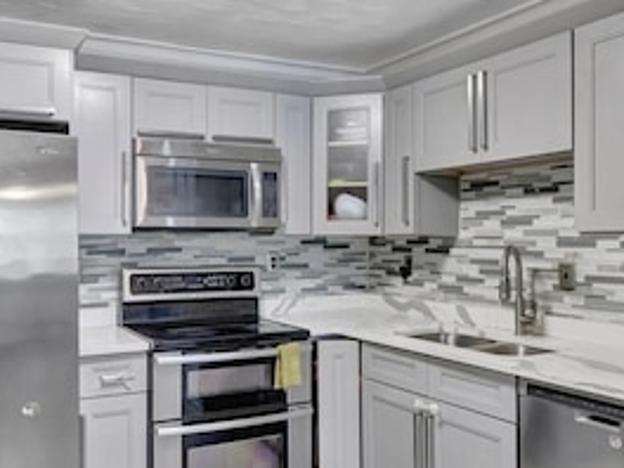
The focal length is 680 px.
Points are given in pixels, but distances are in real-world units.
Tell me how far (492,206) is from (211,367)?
168cm

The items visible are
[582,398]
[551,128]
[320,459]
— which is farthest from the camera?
[320,459]

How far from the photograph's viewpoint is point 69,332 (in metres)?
2.66

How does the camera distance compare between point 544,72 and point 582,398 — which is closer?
point 582,398

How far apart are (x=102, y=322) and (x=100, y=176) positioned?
0.79 m

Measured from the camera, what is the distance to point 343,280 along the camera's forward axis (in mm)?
4274

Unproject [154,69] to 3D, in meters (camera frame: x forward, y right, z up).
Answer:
(3.42, -0.79, 0.82)

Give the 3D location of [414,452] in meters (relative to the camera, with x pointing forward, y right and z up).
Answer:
(3.07, 0.47, -1.00)

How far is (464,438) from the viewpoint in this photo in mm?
2797

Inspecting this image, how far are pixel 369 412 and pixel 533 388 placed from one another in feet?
3.69

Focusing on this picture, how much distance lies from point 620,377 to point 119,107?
2517 mm

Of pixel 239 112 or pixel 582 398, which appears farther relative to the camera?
pixel 239 112

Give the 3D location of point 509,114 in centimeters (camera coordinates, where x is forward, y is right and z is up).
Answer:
(308, 88, 53)

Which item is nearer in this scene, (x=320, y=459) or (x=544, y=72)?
(x=544, y=72)

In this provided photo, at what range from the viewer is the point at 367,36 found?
3.43 meters

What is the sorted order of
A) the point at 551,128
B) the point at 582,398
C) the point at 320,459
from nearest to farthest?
the point at 582,398, the point at 551,128, the point at 320,459

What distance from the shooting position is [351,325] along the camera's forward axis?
3854mm

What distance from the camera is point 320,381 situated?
3.45 m

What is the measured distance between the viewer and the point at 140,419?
119 inches

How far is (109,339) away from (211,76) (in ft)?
4.71

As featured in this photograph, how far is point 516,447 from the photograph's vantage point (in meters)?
2.56

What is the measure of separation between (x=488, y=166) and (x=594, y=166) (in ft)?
2.32

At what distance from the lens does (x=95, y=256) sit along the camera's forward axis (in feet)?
11.6
